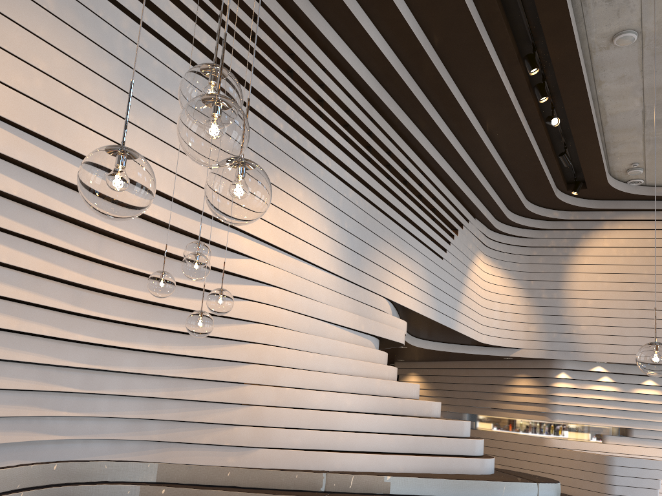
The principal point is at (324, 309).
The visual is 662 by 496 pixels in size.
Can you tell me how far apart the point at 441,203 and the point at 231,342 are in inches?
223

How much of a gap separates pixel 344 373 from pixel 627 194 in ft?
27.1

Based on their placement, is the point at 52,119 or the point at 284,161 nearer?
the point at 52,119

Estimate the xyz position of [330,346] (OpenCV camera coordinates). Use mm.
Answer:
(58, 379, 5846)

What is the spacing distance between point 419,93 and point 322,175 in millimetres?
2325

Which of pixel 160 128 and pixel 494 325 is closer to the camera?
pixel 160 128

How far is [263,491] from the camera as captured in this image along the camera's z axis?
4.84 meters

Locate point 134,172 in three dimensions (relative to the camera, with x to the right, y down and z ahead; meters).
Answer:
(-0.41, -0.30, 1.24)

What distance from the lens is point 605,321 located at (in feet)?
37.3

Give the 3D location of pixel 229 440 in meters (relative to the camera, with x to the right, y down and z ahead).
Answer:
(-0.81, 1.12, 4.89)

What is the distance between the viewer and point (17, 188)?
319cm

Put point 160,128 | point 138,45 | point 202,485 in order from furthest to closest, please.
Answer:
point 202,485, point 160,128, point 138,45

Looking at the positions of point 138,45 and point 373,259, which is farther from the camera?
point 373,259

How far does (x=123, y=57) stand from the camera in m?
3.71

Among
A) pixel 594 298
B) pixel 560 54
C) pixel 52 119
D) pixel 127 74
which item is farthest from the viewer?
pixel 594 298

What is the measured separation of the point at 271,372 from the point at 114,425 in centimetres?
137

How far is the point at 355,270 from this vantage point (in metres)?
6.58

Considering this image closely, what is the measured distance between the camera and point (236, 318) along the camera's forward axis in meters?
4.95

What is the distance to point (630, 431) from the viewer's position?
11976 millimetres

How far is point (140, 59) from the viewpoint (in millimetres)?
3830

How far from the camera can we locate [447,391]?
14505 mm

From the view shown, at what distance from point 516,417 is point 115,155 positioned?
12726 mm

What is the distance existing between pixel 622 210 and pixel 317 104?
8.28 metres
